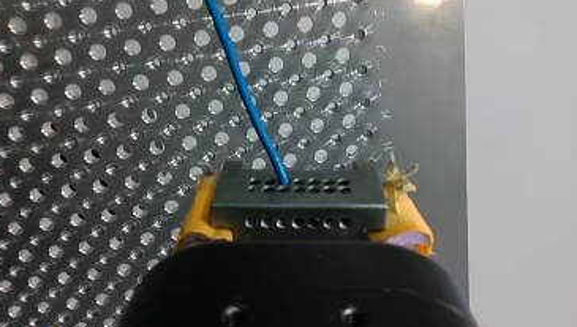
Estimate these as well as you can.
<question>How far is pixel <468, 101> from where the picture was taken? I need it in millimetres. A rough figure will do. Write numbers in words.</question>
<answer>three hundred thirty millimetres</answer>
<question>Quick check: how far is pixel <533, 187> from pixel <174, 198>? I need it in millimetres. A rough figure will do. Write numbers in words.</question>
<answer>two hundred sixty-one millimetres</answer>
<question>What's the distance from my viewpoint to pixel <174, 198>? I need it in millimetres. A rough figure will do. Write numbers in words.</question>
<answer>three hundred twelve millimetres</answer>
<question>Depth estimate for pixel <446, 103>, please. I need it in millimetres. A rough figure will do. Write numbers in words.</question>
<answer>three hundred nineteen millimetres</answer>
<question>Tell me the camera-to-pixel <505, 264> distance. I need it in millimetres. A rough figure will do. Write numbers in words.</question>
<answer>three hundred sixty-nine millimetres</answer>
